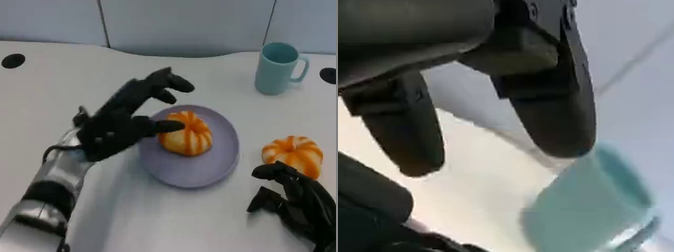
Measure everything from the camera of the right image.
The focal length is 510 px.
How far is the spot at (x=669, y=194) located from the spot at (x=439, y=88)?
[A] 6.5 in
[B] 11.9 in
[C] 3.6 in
B
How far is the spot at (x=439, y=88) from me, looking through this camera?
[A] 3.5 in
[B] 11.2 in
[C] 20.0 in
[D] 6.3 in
C
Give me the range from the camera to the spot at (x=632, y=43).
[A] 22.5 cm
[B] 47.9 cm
B
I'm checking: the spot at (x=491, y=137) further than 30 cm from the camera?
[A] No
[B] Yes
B
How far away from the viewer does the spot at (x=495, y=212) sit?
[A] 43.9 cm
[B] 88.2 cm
A
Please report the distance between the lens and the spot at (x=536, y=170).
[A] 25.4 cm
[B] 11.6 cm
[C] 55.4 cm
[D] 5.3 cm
C
